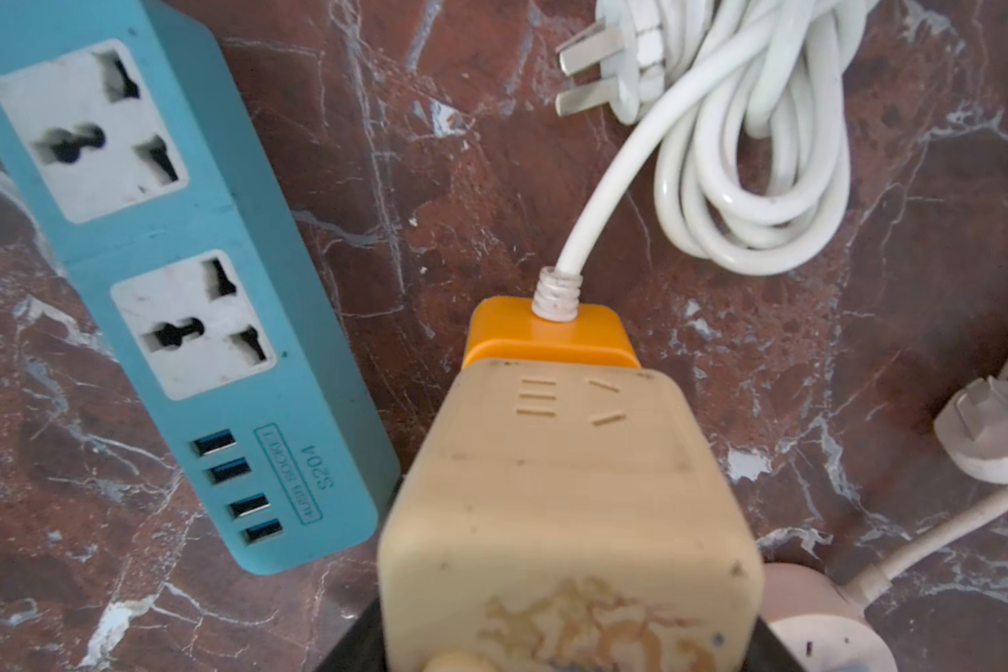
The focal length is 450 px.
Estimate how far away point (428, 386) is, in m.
0.170
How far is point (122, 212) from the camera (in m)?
0.119
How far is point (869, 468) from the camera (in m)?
0.201
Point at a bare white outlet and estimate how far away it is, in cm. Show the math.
Pixel: (77, 102)
Edges: (33, 159), (153, 101)
Size in pixels = √((153 − 33)² + (159 − 101)²) = 133 px
Physical size ≈ 3.4 cm
Distance = focal length × physical size / size in pixels = 450 × 3.4 / 133 = 11.5 cm
